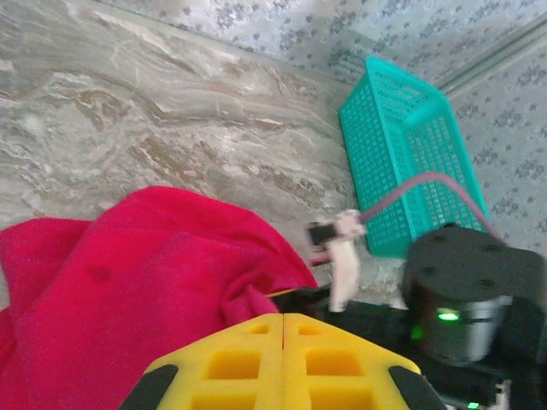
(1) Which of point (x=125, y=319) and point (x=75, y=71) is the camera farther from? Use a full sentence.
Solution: Comparing how far point (x=125, y=319) and point (x=75, y=71) are from the camera, the farther is point (x=75, y=71).
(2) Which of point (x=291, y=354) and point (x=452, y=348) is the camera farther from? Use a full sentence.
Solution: Comparing how far point (x=291, y=354) and point (x=452, y=348) are from the camera, the farther is point (x=452, y=348).
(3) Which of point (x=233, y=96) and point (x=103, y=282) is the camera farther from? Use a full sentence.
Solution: Comparing how far point (x=233, y=96) and point (x=103, y=282) are from the camera, the farther is point (x=233, y=96).
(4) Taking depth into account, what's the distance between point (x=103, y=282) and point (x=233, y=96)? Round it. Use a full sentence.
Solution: The distance of point (x=103, y=282) from point (x=233, y=96) is about 31 cm.
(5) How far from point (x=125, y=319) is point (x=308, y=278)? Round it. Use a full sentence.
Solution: A straight line from point (x=308, y=278) to point (x=125, y=319) would be 20 cm long.
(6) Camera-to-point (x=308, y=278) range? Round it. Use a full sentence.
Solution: The distance from the camera to point (x=308, y=278) comes out to 39 cm.
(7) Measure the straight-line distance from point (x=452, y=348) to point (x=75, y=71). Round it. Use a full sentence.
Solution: A straight line from point (x=452, y=348) to point (x=75, y=71) would be 42 cm long.
